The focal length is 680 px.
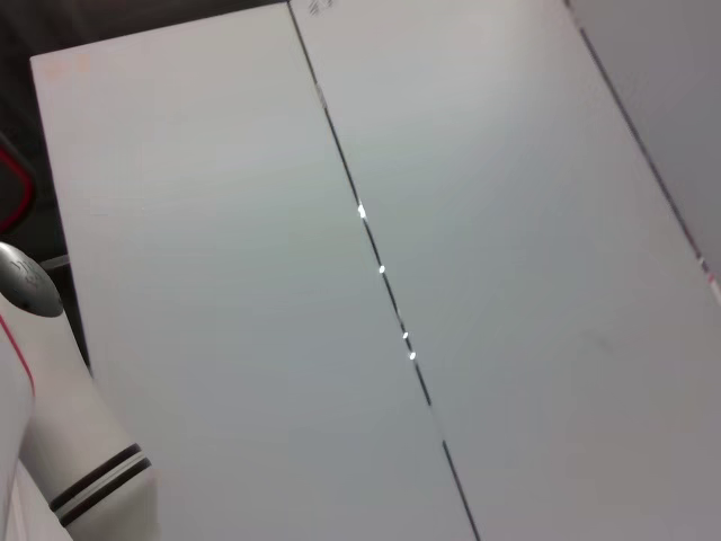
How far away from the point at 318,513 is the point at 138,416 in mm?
260

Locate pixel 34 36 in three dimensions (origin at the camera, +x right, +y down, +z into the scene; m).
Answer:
(-0.975, -0.689, 2.013)

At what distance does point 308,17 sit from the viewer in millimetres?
1029

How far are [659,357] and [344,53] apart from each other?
606mm

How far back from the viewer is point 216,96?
993 mm

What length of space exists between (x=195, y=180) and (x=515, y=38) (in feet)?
1.66

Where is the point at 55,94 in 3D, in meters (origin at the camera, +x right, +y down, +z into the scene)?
(-0.461, -0.263, 1.017)

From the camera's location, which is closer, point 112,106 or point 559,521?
point 559,521

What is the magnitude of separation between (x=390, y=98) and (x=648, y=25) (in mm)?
346

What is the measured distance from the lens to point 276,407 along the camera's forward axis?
0.87m

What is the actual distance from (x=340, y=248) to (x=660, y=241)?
422 millimetres

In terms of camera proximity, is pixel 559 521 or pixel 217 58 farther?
pixel 217 58

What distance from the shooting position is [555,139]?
0.95 meters

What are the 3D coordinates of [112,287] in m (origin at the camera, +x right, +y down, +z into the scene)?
(-0.345, 0.021, 0.925)

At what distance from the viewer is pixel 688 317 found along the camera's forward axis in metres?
0.88

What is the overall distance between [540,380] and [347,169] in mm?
384

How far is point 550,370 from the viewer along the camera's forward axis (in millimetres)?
869

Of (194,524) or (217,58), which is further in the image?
(217,58)

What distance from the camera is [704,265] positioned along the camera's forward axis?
89.0cm

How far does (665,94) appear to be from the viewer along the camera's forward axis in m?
0.86

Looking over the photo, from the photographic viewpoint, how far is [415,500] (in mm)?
830
